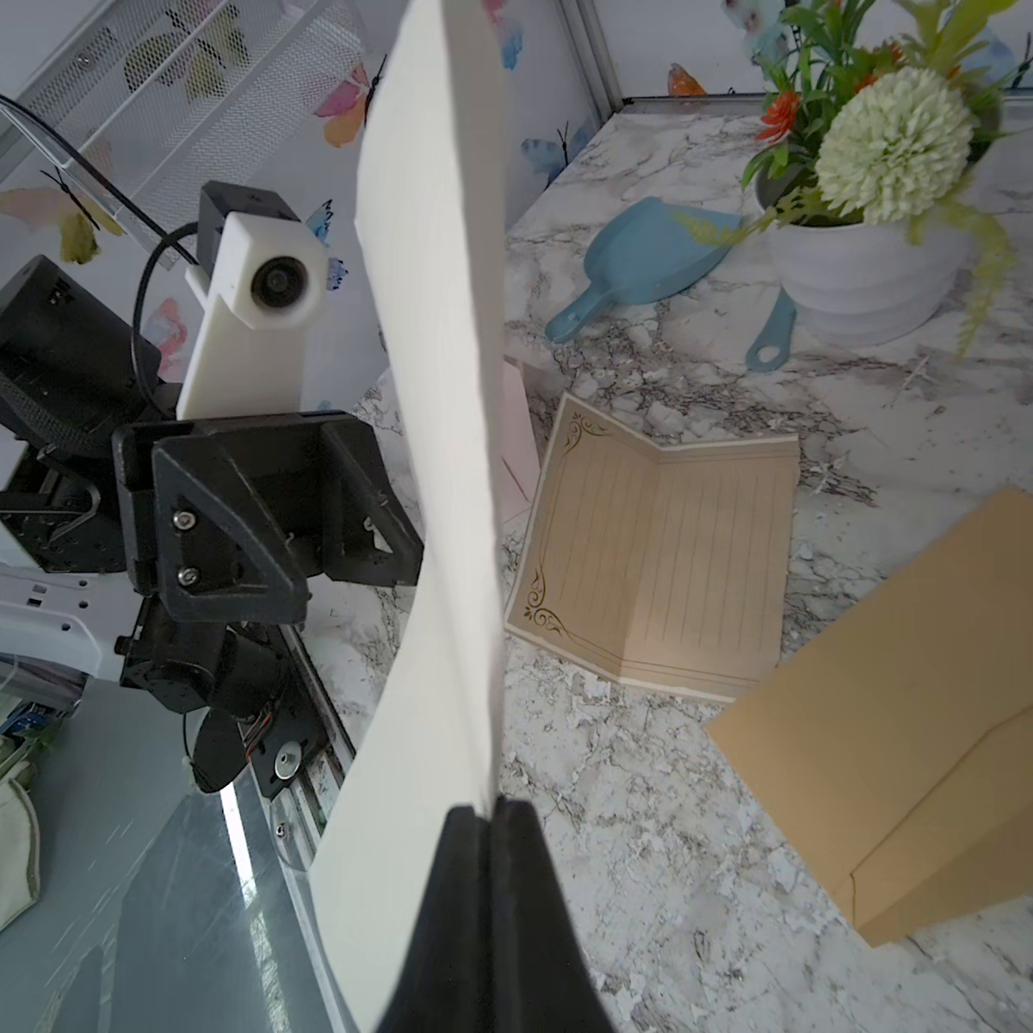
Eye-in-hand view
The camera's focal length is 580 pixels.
Q1. Confirm or deny: the lined sheet located at (652, 555) is wider than 100 millimeters. (yes/no)
A1. Yes

Q2. Report the depth value at the pot located at (871, 268). [millimeters]
A2. About 353 millimeters

Q3. What's the camera depth reading for the brown envelope located at (984, 699)? [millimeters]
A3. About 294 millimeters

